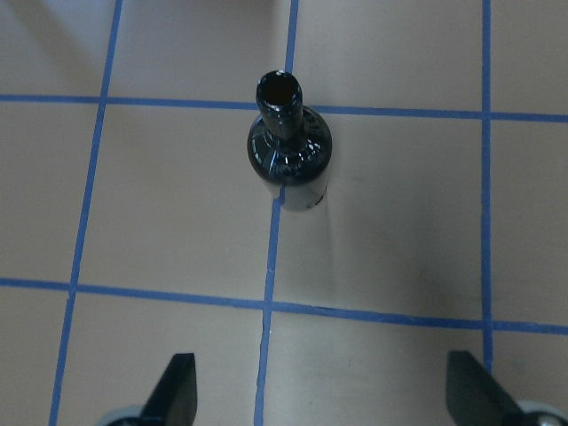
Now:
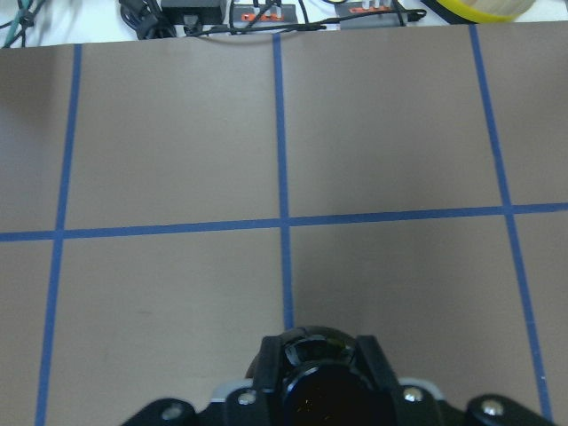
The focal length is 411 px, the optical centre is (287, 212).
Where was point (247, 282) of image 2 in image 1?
[448, 164]
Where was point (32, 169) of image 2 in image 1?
[259, 50]
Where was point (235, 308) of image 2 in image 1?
[437, 184]
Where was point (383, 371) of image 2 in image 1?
on the gripper
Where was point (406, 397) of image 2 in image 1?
on the gripper
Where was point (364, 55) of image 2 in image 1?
out of view
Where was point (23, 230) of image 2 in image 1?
[253, 101]
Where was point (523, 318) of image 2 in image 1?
out of view
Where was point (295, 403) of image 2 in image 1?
moved
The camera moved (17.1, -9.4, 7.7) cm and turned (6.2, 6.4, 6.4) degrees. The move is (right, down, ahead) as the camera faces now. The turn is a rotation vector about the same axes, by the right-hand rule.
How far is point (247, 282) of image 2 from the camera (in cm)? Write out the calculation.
Match in image 1: (448, 164)
Lens distortion: small
With the camera's turn undone = (448, 164) rotated by (-6.2, -6.4, -6.4) degrees = (392, 195)
Parallax in x = 392 − 247 = 145 px
Pixels from centre = 392 − 287 = 105 px
Depth = (focal length × move right − pixels from centre × move ahead) / parallax = (411 × 17.1 − 105 × 7.7) / 145 = (7028.1 − 808.5) / 145 = 6219.6 / 145 = 42.9 cm
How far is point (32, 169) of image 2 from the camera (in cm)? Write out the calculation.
Match in image 1: (259, 50)
Lens distortion: small
With the camera's turn undone = (259, 50) rotated by (-6.2, -6.4, -6.4) degrees = (199, 104)
Parallax in x = 199 − 32 = 167 px
Pixels from centre = 199 − 287 = -88 px
Depth = (focal length × move right − pixels from centre × move ahead) / parallax = (411 × 17.1 − (-88) × 7.7) / 167 = (7028.1 − (-677.6)) / 167 = 7705.7 / 167 = 46.1 cm
